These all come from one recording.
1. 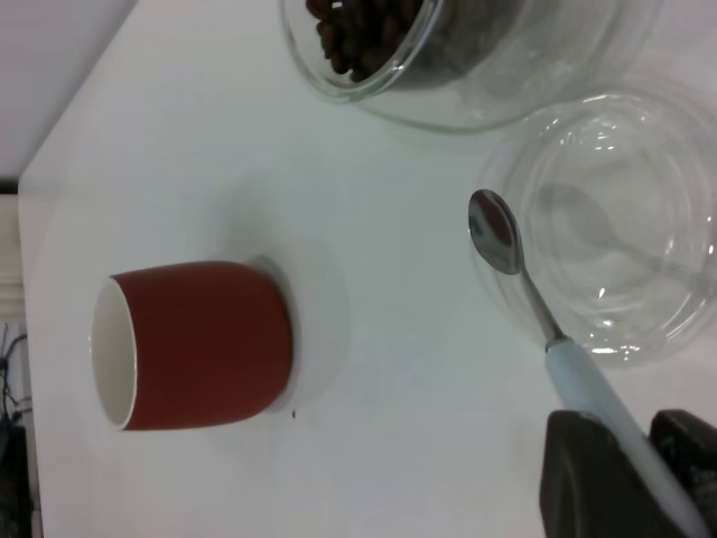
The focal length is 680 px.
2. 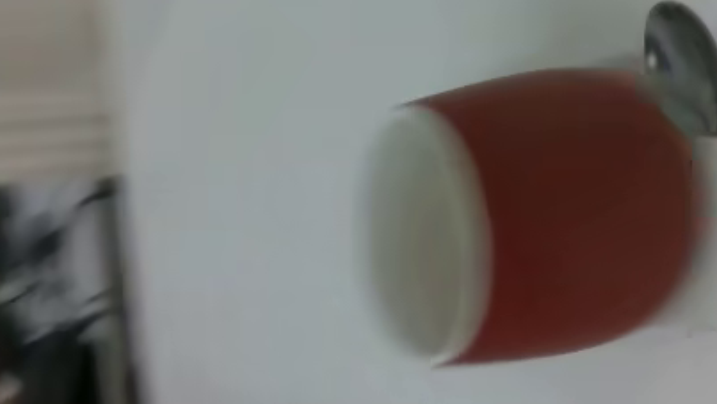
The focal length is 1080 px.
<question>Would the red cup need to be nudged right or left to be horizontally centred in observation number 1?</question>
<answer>right</answer>
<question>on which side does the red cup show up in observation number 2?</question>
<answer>right</answer>
